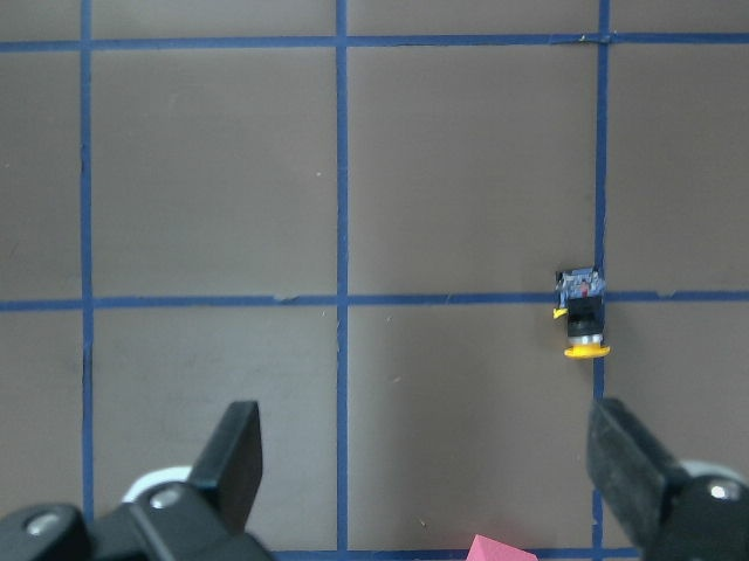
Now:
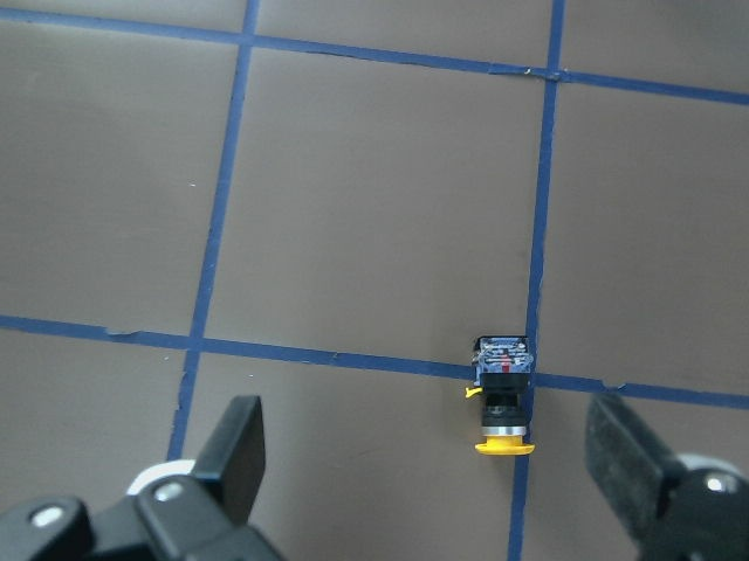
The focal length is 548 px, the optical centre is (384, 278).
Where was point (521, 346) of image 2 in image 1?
[595, 274]
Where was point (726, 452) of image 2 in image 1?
out of view
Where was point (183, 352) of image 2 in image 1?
[334, 307]
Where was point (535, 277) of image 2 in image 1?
[600, 216]
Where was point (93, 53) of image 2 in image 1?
[216, 71]
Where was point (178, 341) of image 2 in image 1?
[329, 300]
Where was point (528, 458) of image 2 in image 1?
[604, 358]
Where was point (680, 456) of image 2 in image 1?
[720, 342]
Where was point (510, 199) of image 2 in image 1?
[576, 154]
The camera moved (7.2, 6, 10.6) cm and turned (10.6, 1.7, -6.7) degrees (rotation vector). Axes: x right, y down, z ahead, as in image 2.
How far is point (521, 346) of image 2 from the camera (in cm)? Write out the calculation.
Match in image 1: (595, 274)
Lens distortion: small
Corrected for the turn = (595, 274) rotated by (-10.6, -1.7, 6.7) degrees = (574, 400)
Disparity in y = 400 − 346 = 54 px
Pixels from centre = 400 − 278 = 122 px
Depth = (focal length × move down − pixels from centre × move ahead) / disparity = (548 × 6 − 122 × 10.6) / 54 = (3288 − 1293.2) / 54 = 1994.8 / 54 = 36.9 cm
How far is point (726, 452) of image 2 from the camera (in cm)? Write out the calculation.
Match in image 1: out of view, so can't triangulate
Estimated depth ≈ 38.8 cm
